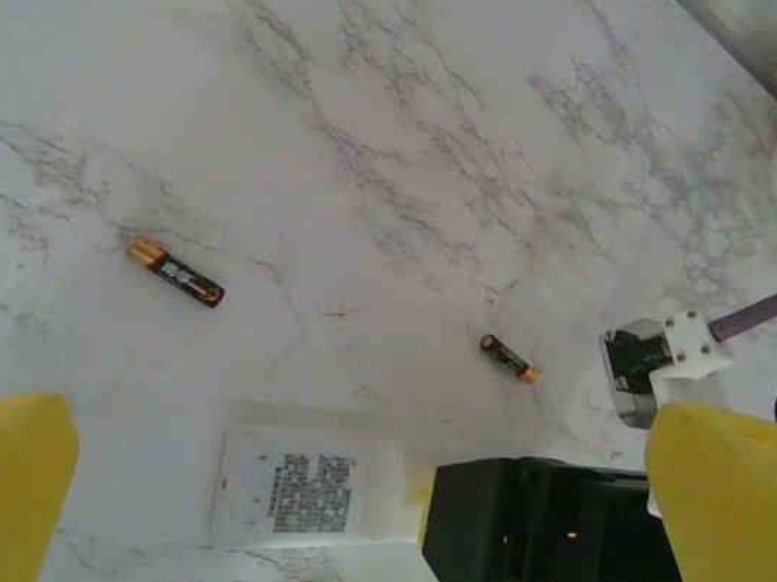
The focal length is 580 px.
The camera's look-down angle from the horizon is 54 degrees.
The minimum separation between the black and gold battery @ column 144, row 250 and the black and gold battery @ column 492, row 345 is 15.6 centimetres.
